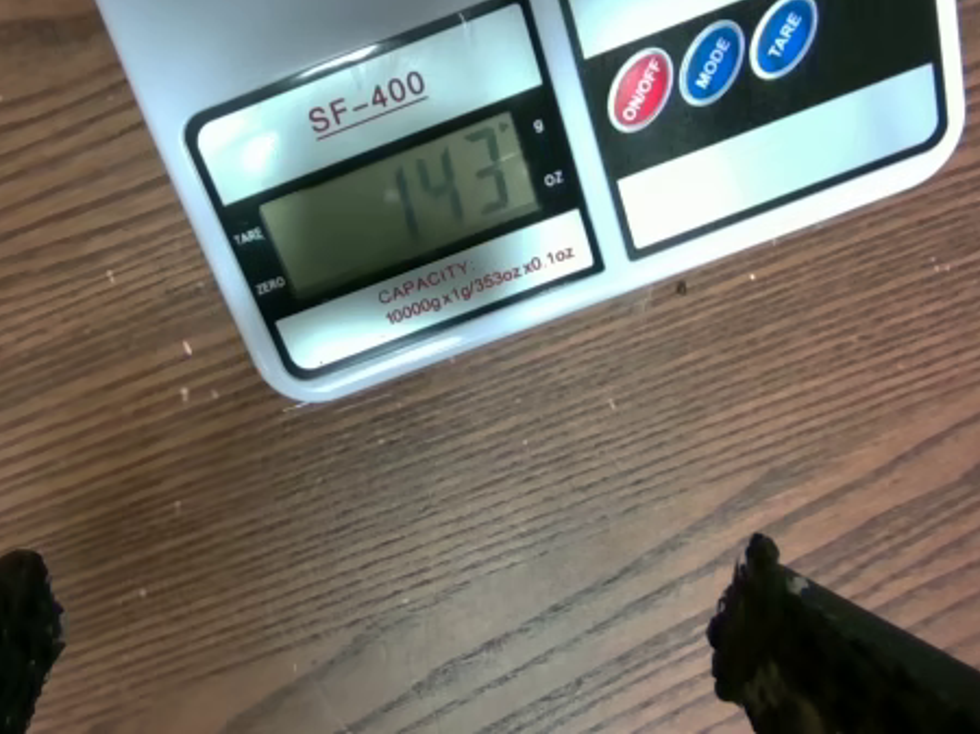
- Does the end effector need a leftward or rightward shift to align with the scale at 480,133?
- Right
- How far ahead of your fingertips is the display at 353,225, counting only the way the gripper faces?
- 6.4 centimeters
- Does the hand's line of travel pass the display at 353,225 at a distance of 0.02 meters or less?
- No
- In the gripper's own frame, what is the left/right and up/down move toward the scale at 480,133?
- Right by 1.5 centimeters; up by 4.9 centimeters
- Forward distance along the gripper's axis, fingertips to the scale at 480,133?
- 6.8 centimeters
